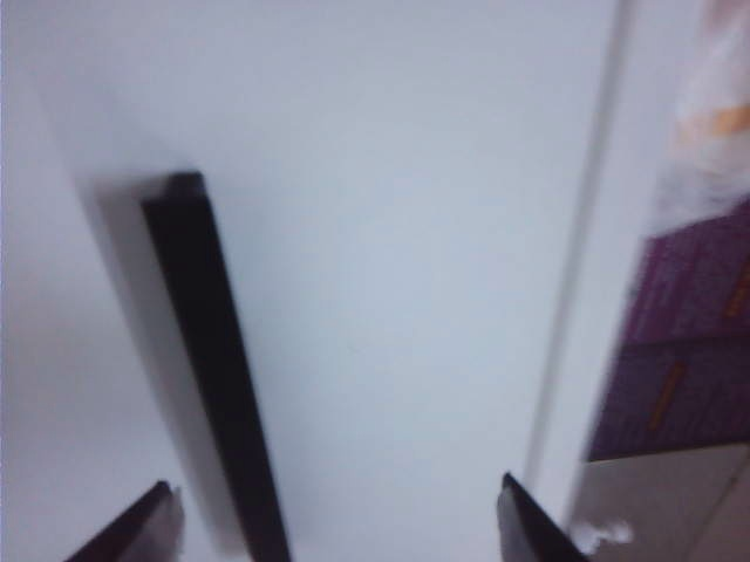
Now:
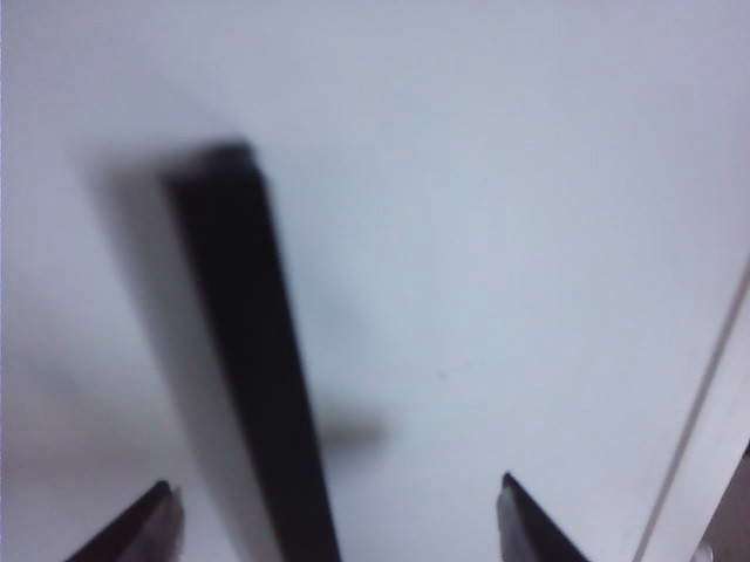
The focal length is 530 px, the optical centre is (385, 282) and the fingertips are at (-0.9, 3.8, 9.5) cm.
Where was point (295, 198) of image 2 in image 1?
[231, 208]
